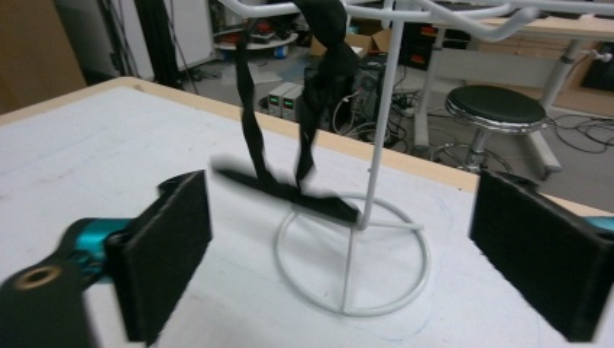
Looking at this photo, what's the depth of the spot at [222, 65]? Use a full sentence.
The camera is separated from the spot at [222, 65] by 104.6 inches.
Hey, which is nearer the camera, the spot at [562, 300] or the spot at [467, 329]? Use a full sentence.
Measured from the camera, the closer of the spot at [562, 300] and the spot at [467, 329] is the spot at [562, 300].
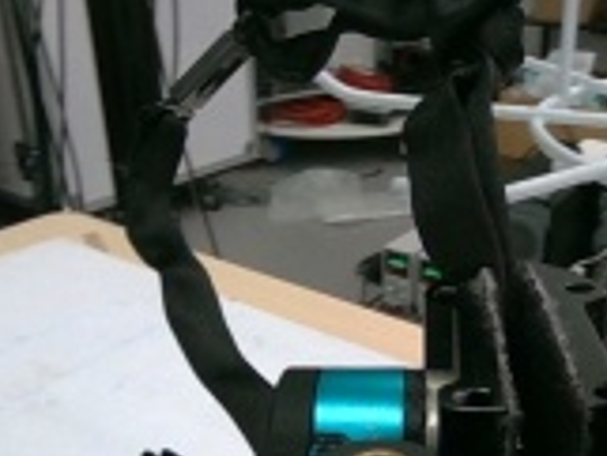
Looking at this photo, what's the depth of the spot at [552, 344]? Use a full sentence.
The camera is separated from the spot at [552, 344] by 3.4 inches.
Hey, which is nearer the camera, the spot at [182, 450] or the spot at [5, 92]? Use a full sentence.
Measured from the camera, the closer of the spot at [182, 450] and the spot at [5, 92] is the spot at [182, 450].
